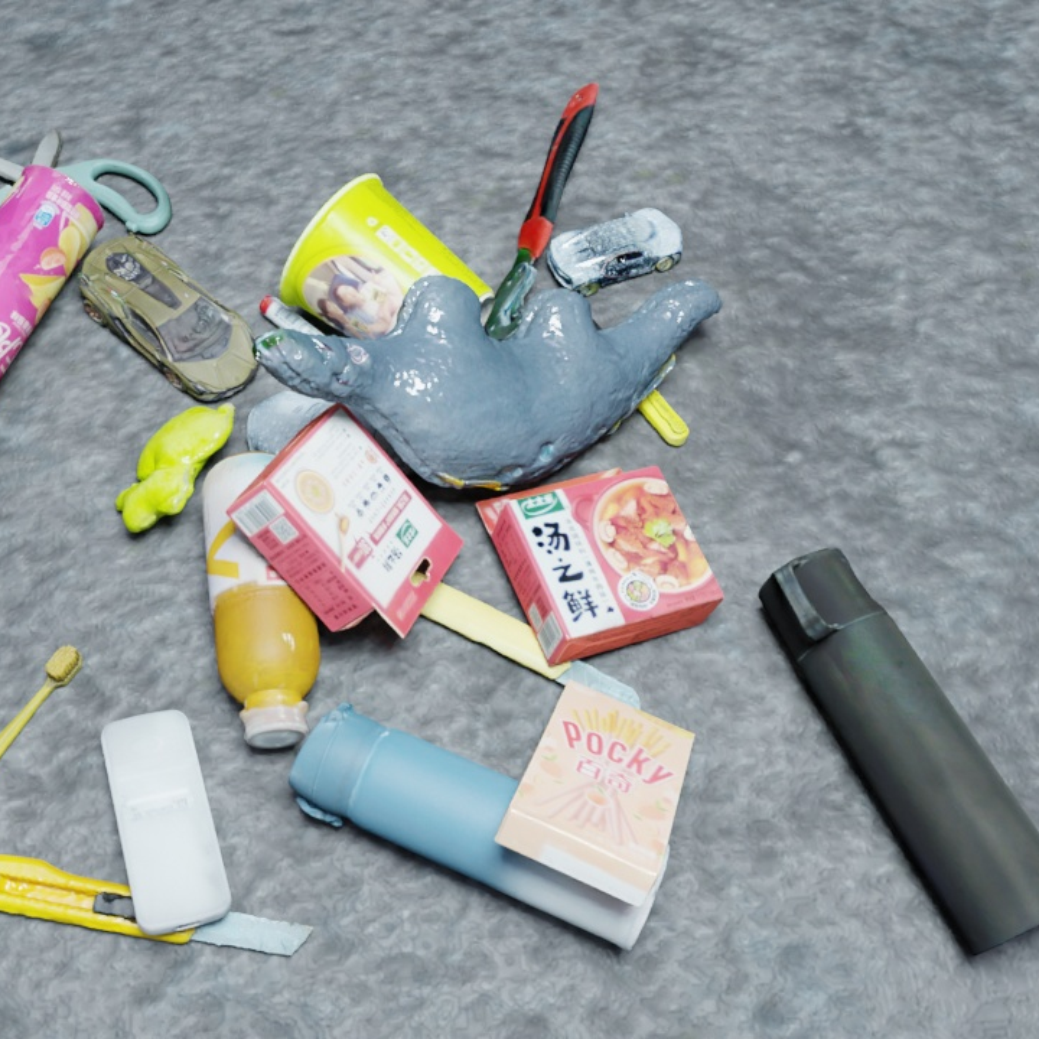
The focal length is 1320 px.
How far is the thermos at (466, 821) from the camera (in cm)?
77.3
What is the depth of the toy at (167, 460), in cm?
89.5
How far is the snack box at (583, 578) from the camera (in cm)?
85.6
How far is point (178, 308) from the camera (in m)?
0.940
